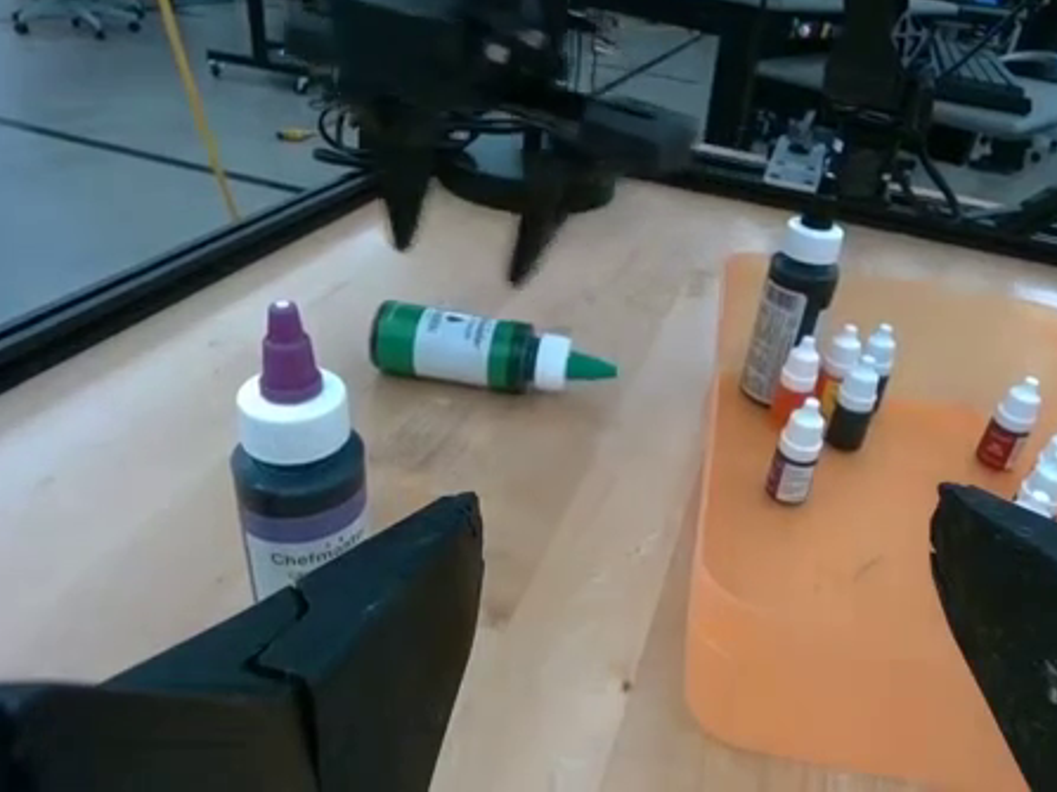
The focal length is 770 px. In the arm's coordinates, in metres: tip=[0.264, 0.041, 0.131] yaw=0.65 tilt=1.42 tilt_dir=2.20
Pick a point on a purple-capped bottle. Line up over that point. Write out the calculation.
Purple-capped bottle: pixel (299, 466)
Going straight down, the gripper lands: below the image
Offset right in the image ≈ -0.091 m
Offset up in the image ≈ 0.079 m
Image right, in the arm's axes = (cos(yaw), sin(yaw)) = (cos(0.65), sin(0.65)) = (0.796, 0.605)
Image up, in the arm's axes = (-sin(yaw), cos(yaw)) = (-0.605, 0.796)
Move = offset right × image right + offset up × image up = -0.091 × (0.796, 0.605) + 0.079 × (-0.605, 0.796) = (-0.120, 0.008) m
Target = tip + move = (0.264, 0.041) + (-0.120, 0.008) = (0.144, 0.049) m
Distance to move = √((-0.120)² + 0.008²) = 0.120 m
Lined up before the move (within 0.02 m)? 0.120 ≥ 0.02, so no
